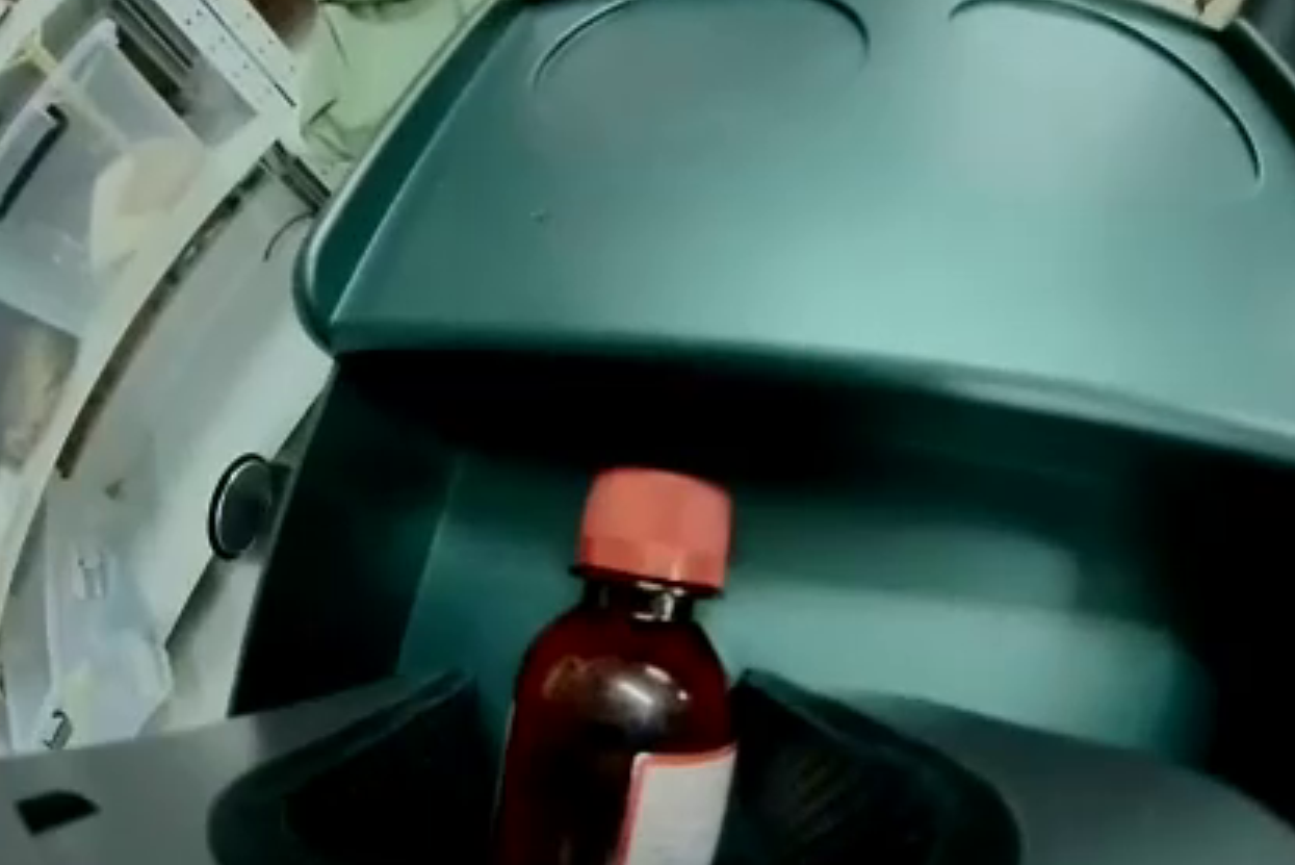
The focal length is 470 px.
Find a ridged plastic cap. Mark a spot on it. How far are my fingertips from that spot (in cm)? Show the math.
Where the fingertips would meet: at (576, 663), depth ~ 10.7 cm
Ridged plastic cap: at (650, 526), depth ~ 8.8 cm
Ahead = object depth - fingertip depth = 8.8 - 10.7 = -1.9 cm
Right of the fingertips ~ 1.5 cm
Down from the fingertips ~ -3.7 cm
Total distance = sqrt(ahead**2 + right**2 + down**2) = sqrt((-1.9)**2 + 1.5**2 + (-3.7)**2) = 4.4 cm
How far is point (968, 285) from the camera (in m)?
0.06
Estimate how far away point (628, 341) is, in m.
0.07
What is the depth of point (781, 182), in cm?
7.3
